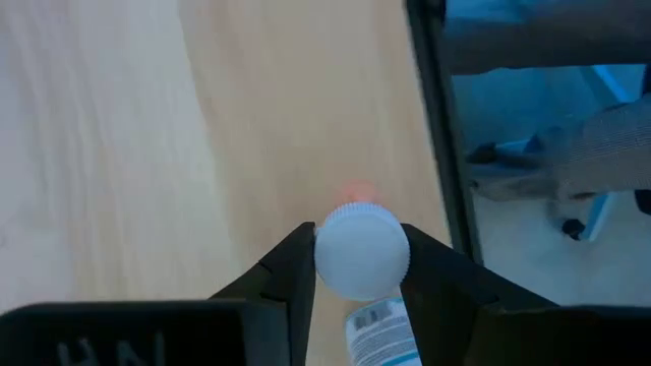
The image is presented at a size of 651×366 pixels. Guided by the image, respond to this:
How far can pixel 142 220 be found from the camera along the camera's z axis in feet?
0.550

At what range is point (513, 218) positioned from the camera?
1091 mm

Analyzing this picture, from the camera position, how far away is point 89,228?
166mm

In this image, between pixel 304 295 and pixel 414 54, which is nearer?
pixel 304 295

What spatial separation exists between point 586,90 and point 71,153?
53.52 inches

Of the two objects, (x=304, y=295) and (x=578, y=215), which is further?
(x=578, y=215)

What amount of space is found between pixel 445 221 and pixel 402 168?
36 millimetres

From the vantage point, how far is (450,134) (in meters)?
0.190

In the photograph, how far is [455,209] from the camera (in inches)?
7.48

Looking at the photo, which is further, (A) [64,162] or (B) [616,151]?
(B) [616,151]

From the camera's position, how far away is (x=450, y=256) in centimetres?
7.9

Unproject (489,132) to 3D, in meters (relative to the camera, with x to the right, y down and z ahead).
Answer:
(0.524, -0.173, 1.064)

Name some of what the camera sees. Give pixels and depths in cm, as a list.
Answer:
- printed label (383, 333): 14.2 cm

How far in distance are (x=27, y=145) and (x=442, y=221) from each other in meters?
0.255

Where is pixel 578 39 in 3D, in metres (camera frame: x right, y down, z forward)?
(0.438, -0.258, 0.571)

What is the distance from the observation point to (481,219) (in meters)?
1.087

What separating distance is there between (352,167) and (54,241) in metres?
0.196

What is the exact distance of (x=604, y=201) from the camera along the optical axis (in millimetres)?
1013
